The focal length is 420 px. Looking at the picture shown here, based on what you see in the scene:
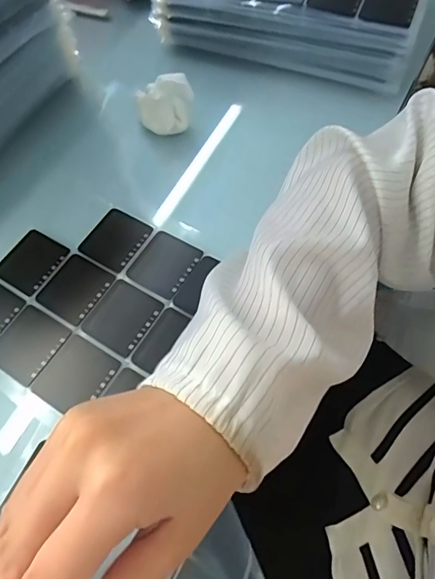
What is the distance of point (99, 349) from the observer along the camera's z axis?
344 millimetres

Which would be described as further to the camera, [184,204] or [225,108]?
[184,204]

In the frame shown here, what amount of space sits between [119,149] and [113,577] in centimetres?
58.6

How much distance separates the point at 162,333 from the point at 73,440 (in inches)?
7.55

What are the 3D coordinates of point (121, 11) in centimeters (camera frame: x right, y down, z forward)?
(-12.7, -37.0, 56.4)

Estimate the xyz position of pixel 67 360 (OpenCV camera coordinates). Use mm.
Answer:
(-121, 57, 342)

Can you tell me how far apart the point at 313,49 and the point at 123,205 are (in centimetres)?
37.2

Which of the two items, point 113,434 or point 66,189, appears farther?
point 66,189

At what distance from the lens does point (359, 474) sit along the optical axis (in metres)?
0.37

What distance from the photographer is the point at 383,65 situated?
0.42 m

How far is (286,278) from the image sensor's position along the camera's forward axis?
231 mm

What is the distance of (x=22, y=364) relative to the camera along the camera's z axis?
342 millimetres

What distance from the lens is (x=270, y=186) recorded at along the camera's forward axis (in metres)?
0.59

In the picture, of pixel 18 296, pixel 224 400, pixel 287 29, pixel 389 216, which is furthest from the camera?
pixel 287 29

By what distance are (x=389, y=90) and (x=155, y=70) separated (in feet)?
1.17

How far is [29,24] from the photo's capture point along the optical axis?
1.334 feet

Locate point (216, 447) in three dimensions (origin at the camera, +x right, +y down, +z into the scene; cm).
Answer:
(-0.1, 6.5, 17.4)

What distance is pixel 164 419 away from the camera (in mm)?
172

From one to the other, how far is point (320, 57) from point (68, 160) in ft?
1.21

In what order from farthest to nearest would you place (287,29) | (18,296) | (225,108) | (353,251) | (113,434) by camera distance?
(225,108), (287,29), (18,296), (353,251), (113,434)

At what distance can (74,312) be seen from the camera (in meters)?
0.36

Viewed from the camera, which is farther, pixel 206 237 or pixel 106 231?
pixel 206 237

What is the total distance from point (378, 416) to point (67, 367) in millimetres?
281
